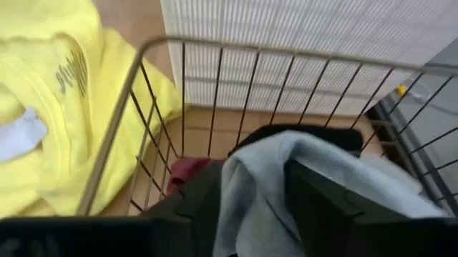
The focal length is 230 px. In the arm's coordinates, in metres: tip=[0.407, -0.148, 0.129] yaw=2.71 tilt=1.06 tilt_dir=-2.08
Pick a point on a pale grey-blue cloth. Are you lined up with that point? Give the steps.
Pale grey-blue cloth: pixel (265, 186)
Where the gripper would land if lowered straight down: (251, 169)
Error right in the image ≈ 0.006 m
Error up in the image ≈ -0.010 m
Image right, in the arm's axes = (cos(yaw), sin(yaw)) = (cos(2.71), sin(2.71)) = (-0.908, 0.418)
Image up, in the arm's axes = (-sin(yaw), cos(yaw)) = (-0.418, -0.908)
Move = error right × image right + error up × image up = 0.006 × (-0.908, 0.418) + (-0.010) × (-0.418, -0.908) = (-0.001, 0.012) m
New position = tip + move = (0.407, -0.148) + (-0.001, 0.012) = (0.406, -0.136) m
Length of the move = √((-0.001)² + 0.012²) = 0.012 m
Lined up (within 0.02 m)? 0.012 < 0.02, so yes
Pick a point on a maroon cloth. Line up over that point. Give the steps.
Maroon cloth: pixel (187, 171)
Where the gripper would land if lowered straight down: (251, 169)
Error right in the image ≈ -0.035 m
Error up in the image ≈ 0.049 m
Image right, in the arm's axes = (cos(yaw), sin(yaw)) = (cos(2.71), sin(2.71)) = (-0.908, 0.418)
Image up, in the arm's axes = (-sin(yaw), cos(yaw)) = (-0.418, -0.908)
Move = error right × image right + error up × image up = -0.035 × (-0.908, 0.418) + 0.049 × (-0.418, -0.908) = (0.011, -0.059) m
New position = tip + move = (0.407, -0.148) + (0.011, -0.059) = (0.418, -0.207) m
Length of the move = √(0.011² + (-0.059)²) = 0.060 m
Lined up before the move (within 0.02 m)? 0.060 ≥ 0.02, so no
